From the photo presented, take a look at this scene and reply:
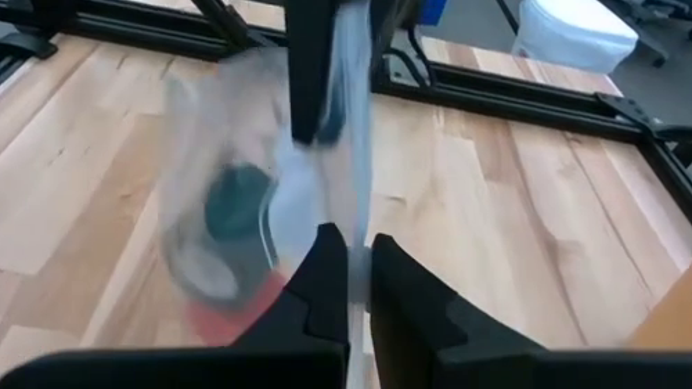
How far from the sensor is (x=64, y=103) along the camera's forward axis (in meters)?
0.377

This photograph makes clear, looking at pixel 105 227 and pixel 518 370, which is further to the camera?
pixel 105 227

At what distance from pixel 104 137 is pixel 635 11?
135.99 inches

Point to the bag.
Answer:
(287, 188)

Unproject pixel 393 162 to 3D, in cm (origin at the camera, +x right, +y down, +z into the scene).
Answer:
(4.4, -3.0, 42.9)

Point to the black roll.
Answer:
(237, 208)

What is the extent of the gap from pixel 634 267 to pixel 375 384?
0.275 metres

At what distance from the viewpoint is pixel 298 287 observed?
0.076 metres

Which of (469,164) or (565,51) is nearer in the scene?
(469,164)

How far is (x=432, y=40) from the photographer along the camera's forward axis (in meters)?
0.589

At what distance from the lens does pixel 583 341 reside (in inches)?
13.76

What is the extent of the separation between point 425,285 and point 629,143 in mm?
583

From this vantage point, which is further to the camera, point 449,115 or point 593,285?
point 449,115

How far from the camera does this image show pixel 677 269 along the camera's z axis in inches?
16.83

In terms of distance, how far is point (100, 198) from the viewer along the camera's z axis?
12.74 inches

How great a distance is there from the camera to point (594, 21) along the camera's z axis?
4.984 ft

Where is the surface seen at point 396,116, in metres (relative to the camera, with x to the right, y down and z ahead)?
(0.053, -0.083, 0.478)

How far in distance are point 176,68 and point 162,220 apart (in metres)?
0.196

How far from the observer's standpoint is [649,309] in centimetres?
38.7
